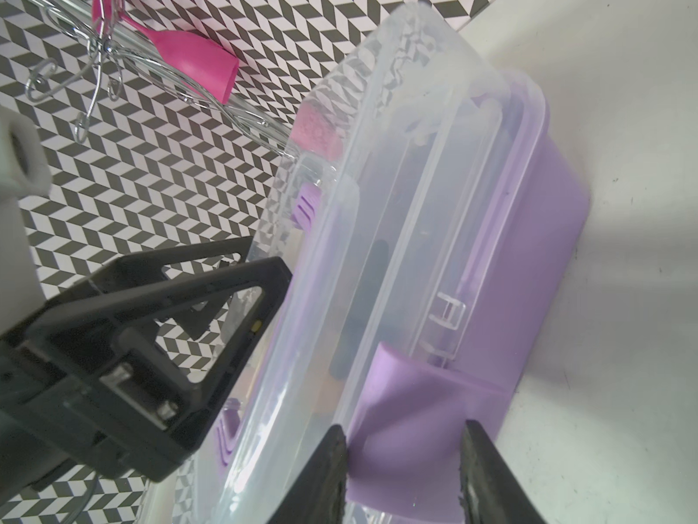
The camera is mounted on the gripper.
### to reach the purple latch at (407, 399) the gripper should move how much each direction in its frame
The fingertips will meet the purple latch at (407, 399) after a gripper-frame move of 6 mm to the right, 16 mm up and 0 mm back.

